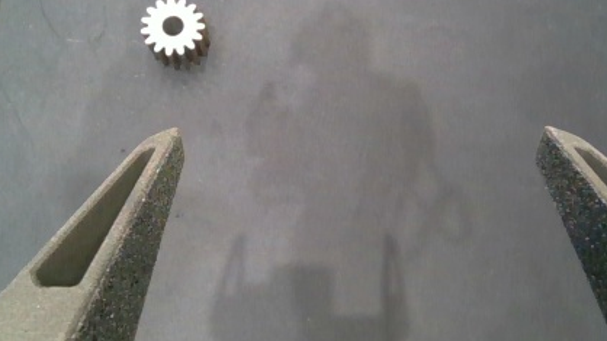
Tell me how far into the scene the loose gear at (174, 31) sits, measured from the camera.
32.9 cm
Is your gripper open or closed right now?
It's open.
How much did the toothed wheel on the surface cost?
I can't tell from the photo.
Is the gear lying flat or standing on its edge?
Lying flat.
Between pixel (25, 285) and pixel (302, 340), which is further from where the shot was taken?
pixel (302, 340)
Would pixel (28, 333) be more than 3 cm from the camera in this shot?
yes
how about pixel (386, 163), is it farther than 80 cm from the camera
no
